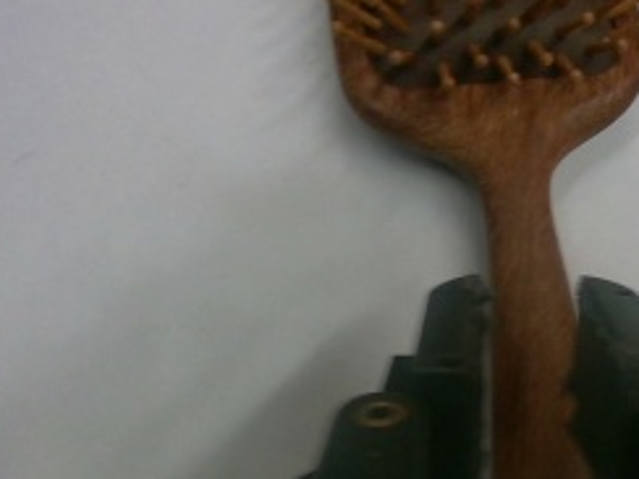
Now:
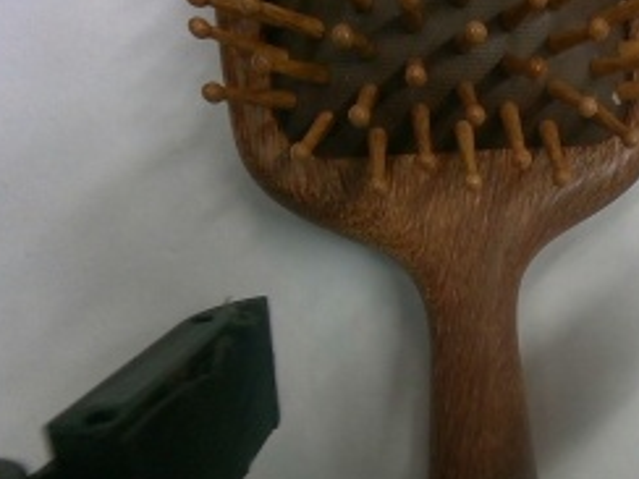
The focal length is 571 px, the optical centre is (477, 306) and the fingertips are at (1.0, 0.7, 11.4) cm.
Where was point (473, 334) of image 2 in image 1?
[519, 206]
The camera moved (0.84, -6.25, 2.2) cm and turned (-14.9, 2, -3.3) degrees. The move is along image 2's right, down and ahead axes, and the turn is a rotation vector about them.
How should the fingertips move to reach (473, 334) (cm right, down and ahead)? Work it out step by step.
Match in image 1: (519, 206)
Lens distortion: small
Corrected for the turn = (519, 206) rotated by (14.9, -2, 3.3) degrees = (512, 45)
Parallax in y = 45 - 334 = -289 px
Pixels from centre = 45 - 306 = -261 px
Depth = (focal length * move down - pixels from centre * move ahead) / parallax = (571 * (-6.25) - (-261) * 2.2) / (-289) = (-3568.75 - (-574.2)) / (-289) = -2994.55 / (-289) = 10.4 cm
Right of the camera = (x - centre x) * depth / focal length = (473 - 477) * 10.4 / 571 = -0.1 cm
Down from the camera = (y - centre y) * depth / focal length = (334 - 306) * 10.4 / 571 = 0.5 cm
Offset = (right, down, depth) - fingertips = (-0.1, 0.5, 10.4) - (1.0, 0.7, 11.4) = (-1.1, -0.2, -1.0) cm
Between the fingers? yes
